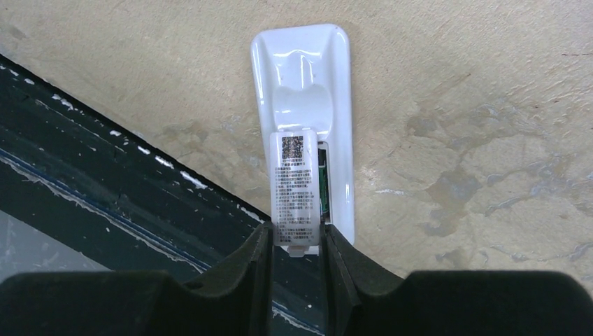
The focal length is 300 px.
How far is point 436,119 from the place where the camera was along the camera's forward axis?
0.544 ft

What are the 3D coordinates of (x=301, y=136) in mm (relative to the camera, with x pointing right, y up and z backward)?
(-1, 16, -134)

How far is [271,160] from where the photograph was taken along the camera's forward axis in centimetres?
13.6

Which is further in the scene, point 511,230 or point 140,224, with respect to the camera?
point 140,224

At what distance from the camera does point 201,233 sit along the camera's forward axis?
8.43 inches

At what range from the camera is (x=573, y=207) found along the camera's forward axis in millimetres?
177

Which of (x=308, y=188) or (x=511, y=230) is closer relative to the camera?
(x=308, y=188)

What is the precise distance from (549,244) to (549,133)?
0.247 feet

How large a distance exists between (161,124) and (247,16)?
8.4 centimetres

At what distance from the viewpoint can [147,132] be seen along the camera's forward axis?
191mm

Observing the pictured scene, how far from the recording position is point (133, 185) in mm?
205

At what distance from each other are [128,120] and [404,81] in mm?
167

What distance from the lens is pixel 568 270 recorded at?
195mm

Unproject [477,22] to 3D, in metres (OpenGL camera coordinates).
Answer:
(0.084, 0.072, -0.145)

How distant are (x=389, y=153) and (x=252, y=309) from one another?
0.128m

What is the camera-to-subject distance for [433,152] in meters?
0.174

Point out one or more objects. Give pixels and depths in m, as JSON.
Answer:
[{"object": "white remote control", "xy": [301, 70], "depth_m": 0.145}, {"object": "dark metal rail", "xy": [105, 189], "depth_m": 0.208}]

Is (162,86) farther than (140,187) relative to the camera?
No
